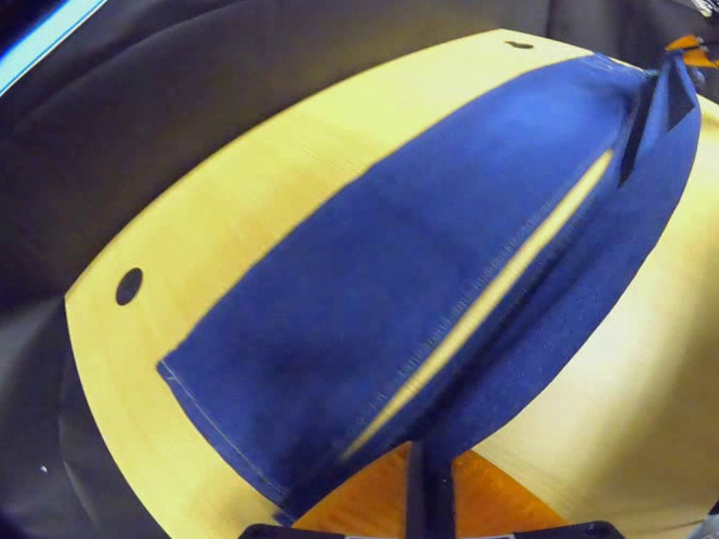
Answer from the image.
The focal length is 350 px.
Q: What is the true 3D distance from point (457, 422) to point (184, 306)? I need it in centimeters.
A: Roughly 17.7 centimeters.
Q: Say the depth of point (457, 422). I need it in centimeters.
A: Roughly 12.7 centimeters.
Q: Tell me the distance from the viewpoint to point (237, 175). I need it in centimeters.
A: Roughly 25.8 centimeters.
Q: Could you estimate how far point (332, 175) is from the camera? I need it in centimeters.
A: Roughly 23.2 centimeters.
